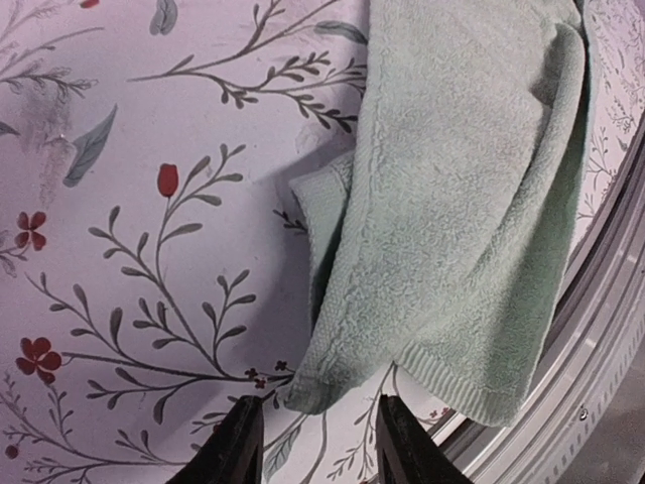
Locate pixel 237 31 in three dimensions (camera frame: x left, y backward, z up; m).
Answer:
(0.031, -0.112, 0.078)

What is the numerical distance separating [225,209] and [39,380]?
0.314 feet

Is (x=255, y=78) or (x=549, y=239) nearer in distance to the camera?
(x=255, y=78)

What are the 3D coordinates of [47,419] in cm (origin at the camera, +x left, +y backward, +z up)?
(10.1, -8.8, -6.8)

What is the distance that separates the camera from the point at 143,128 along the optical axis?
0.103 meters

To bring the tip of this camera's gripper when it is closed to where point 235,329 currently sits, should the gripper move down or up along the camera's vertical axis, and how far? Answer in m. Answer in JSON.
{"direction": "up", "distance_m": 0.020}

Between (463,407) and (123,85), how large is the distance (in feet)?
0.585

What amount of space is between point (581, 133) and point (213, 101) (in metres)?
0.194

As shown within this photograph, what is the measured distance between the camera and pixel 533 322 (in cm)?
12.9

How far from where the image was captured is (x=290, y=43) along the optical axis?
119 mm

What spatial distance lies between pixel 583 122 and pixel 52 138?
26.0 centimetres

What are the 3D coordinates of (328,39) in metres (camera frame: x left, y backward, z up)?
(-0.004, -0.124, 0.080)

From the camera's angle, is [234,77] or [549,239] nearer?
[234,77]

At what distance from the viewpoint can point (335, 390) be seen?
103 millimetres

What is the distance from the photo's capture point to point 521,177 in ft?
0.437

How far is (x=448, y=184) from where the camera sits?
0.395 ft

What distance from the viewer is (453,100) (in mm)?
133

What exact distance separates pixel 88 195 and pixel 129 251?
2.4cm

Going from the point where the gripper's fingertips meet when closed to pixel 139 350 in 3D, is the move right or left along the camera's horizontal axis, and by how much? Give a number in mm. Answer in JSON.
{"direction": "left", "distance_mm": 61}

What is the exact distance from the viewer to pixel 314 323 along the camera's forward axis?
0.355ft

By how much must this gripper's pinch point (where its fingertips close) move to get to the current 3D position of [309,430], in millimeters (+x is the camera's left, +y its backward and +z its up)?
(4, -28, -24)

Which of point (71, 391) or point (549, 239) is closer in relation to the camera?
point (71, 391)

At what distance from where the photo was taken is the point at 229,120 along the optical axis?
0.112 metres

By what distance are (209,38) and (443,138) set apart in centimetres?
9.8

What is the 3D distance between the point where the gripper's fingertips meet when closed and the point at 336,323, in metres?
0.027
